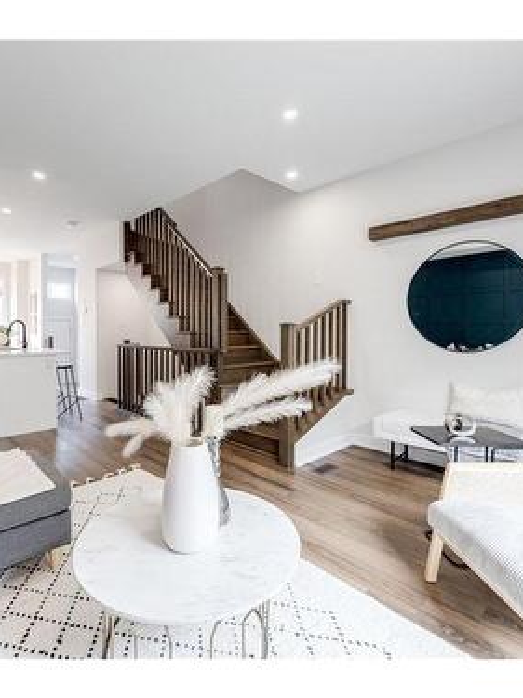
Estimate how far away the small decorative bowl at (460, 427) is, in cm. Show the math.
Opposite edges: (444, 426), (478, 426)
Physical size ≈ 21.6 cm
Size in pixels = 478 − 444 = 34 px
Focal length ≈ 380 px
Depth = focal length × physical size ÷ size in pixels = 380 × 21.6 ÷ 34 = 241.4 cm
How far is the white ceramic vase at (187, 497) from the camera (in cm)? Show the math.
Opposite edges: (190, 443), (190, 554)
Physical size ≈ 34.0 cm
Size in pixels = 554 − 443 = 111 px
Depth = focal length × physical size ÷ size in pixels = 380 × 34.0 ÷ 111 = 116.4 cm
